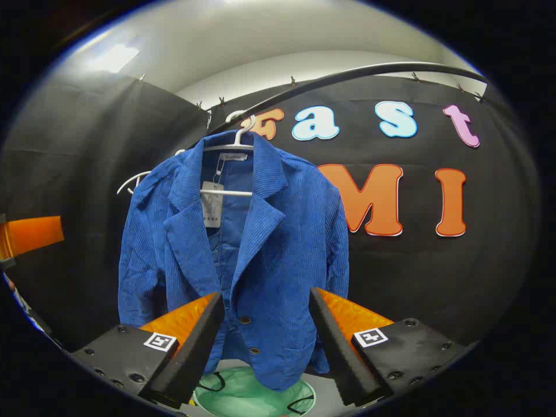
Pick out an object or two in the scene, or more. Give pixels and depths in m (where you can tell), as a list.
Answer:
- blue corduroy jacket (249, 249): 0.250 m
- black rail (354, 74)
- empty white hanger (136, 178)
- green liner (249, 394)

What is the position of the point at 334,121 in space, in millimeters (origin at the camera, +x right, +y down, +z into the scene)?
(297, -501, 823)

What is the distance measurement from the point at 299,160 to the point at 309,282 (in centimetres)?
24.4

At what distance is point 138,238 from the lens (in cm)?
25.9

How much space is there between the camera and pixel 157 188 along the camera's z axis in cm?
30.3

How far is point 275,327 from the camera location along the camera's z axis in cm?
27.6

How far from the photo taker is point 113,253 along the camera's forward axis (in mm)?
627

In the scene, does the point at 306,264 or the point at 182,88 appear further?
the point at 182,88

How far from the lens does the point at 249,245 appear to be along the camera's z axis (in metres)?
0.253

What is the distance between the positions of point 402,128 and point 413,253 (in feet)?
2.092

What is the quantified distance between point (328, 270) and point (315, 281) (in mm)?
42

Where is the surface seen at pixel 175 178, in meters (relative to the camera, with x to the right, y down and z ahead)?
(-0.182, -0.063, 0.292)

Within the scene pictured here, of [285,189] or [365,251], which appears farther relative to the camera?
[365,251]

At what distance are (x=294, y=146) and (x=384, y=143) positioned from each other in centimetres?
45.1

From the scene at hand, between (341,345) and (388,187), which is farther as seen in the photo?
(388,187)

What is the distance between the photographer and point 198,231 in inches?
10.82

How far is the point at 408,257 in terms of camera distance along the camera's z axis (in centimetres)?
59.5

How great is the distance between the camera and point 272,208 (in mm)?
263
